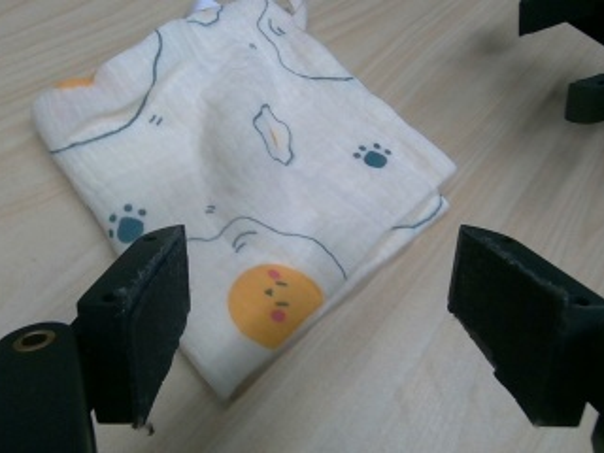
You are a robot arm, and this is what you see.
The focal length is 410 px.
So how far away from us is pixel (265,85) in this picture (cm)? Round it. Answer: roughly 20 cm
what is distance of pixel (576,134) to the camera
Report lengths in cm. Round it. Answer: roughly 27 cm
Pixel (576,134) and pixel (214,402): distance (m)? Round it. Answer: roughly 0.27 m
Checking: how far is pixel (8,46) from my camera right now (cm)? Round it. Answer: roughly 19 cm
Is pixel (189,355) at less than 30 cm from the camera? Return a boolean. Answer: true
